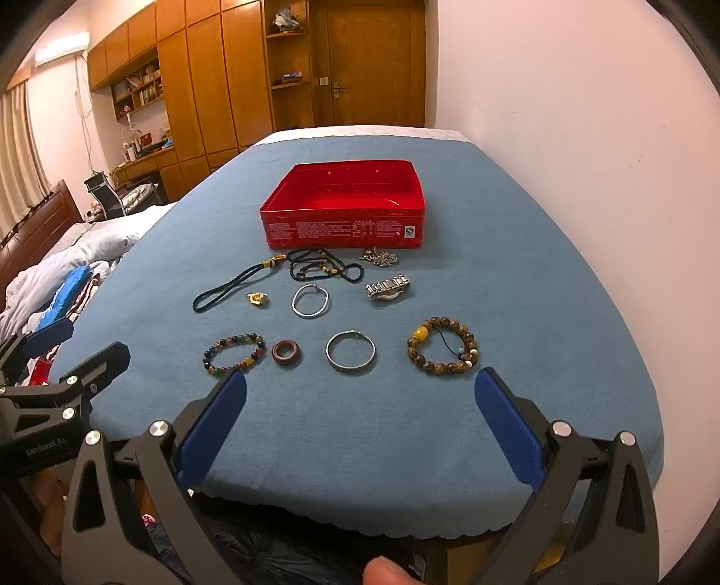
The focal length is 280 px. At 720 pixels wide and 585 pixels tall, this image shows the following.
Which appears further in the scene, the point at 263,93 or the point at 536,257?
the point at 263,93

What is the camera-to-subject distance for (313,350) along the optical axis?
28.1 cm

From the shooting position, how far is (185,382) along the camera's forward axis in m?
0.249

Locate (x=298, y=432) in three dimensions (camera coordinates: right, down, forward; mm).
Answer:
(-56, 122, 218)

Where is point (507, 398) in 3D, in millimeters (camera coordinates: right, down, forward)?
(52, 37, 83)

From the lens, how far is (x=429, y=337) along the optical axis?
28.7cm

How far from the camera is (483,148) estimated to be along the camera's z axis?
39.47 inches

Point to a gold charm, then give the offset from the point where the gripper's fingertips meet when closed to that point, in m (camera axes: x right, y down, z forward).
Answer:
[257, 299], offset (-0.133, -0.030, 0.202)

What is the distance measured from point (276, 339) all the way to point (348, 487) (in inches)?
6.87

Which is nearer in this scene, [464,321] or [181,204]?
[464,321]

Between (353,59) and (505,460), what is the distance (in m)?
2.907

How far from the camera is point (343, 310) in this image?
1.055 feet

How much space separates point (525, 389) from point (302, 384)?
0.225 meters

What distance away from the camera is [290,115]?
6.808ft

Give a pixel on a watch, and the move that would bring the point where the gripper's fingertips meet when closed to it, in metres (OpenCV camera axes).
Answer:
(387, 287), offset (0.030, -0.044, 0.199)

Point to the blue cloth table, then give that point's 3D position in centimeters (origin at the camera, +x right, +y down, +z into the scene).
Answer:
(517, 269), at (23.4, -3.7, 36.7)

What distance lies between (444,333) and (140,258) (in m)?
0.588

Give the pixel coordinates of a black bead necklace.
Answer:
(326, 265)

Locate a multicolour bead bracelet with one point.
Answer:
[233, 353]

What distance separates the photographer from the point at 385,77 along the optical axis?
201.8cm

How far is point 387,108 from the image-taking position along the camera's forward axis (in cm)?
225.5

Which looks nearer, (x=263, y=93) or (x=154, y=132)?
(x=263, y=93)

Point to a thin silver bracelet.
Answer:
(310,300)
